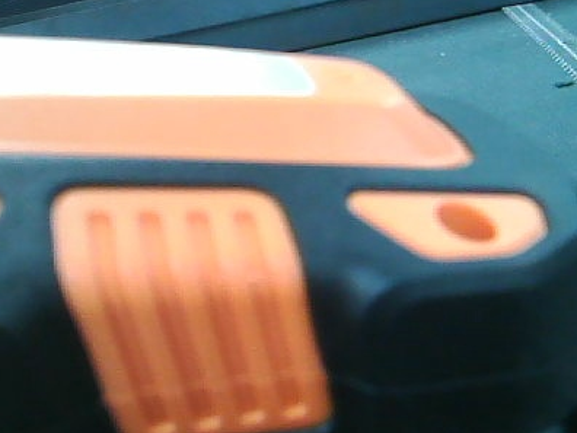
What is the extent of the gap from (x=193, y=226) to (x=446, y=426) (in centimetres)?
3.6

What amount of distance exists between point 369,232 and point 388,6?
0.669 meters

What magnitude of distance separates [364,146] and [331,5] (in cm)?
65.6

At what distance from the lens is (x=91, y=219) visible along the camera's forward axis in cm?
6.1

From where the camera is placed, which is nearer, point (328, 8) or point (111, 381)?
point (111, 381)

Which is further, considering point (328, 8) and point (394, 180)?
point (328, 8)

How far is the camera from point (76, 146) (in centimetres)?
6.7

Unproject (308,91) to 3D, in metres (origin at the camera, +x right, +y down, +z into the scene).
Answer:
(0.002, -0.014, 0.082)

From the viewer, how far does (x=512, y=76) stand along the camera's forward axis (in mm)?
533

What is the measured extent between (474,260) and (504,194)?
0.011 m

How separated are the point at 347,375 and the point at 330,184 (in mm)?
25

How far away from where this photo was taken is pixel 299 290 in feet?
0.204

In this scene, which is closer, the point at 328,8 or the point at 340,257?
the point at 340,257

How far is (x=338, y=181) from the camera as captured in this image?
0.069m

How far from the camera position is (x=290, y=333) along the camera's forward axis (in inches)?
2.48

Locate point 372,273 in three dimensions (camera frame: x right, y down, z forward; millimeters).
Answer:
(7, 5, 62)

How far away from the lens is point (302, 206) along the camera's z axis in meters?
0.067

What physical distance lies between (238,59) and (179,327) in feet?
0.137

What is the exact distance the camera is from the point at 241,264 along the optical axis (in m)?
0.062

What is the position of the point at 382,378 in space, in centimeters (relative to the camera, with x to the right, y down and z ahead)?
(1.1, 1.8, 8.1)

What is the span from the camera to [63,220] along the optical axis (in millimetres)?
61
